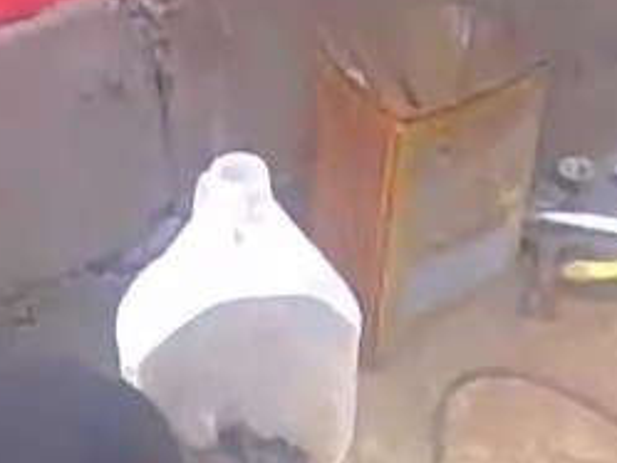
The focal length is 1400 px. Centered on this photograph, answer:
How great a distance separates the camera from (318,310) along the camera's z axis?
907 millimetres

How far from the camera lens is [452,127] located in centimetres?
103.3

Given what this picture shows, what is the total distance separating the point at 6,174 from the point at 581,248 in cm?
55.1

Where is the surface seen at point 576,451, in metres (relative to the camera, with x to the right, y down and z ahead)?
(0.208, 0.171, 1.084)

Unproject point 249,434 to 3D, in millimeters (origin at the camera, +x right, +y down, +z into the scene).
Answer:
(-46, 157, 1079)

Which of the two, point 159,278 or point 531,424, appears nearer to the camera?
point 159,278

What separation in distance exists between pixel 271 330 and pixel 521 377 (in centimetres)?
30.5

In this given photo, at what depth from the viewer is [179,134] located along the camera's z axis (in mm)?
1055

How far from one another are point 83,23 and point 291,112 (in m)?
0.17

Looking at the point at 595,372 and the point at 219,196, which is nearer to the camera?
the point at 219,196

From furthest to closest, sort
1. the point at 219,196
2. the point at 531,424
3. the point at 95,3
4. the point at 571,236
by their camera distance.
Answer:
the point at 571,236, the point at 531,424, the point at 95,3, the point at 219,196

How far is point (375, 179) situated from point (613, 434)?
0.28m

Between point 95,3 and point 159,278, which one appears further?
point 95,3

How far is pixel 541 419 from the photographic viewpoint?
3.654 feet

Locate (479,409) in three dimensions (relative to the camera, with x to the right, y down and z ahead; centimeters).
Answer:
(13.7, 14.4, 112.4)

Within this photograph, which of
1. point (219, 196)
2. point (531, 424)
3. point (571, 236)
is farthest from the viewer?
point (571, 236)

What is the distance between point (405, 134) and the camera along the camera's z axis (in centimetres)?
102.5

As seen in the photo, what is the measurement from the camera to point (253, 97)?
3.437 feet

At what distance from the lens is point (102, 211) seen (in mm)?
1028

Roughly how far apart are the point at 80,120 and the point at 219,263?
0.21m

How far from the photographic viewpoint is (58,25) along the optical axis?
95.4 centimetres

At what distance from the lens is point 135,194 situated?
1044mm

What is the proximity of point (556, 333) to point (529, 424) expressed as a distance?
0.13 m
